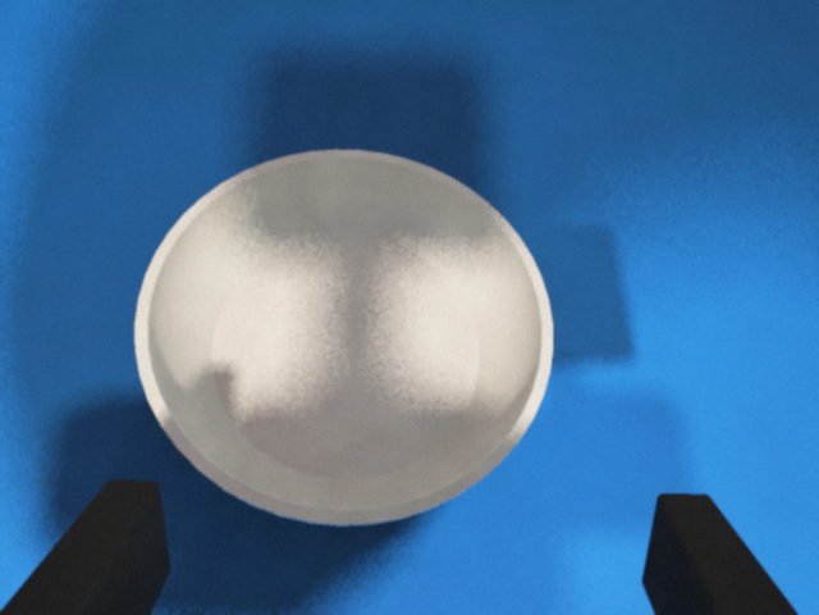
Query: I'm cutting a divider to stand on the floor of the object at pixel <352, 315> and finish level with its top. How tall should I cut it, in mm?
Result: 18
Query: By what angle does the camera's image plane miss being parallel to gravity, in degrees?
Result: 62
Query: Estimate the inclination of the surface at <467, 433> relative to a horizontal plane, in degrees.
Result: 45
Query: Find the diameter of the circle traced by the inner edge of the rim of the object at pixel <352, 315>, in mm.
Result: 82
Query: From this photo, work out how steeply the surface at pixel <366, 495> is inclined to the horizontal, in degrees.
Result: 49
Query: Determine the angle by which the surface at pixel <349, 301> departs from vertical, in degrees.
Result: 90
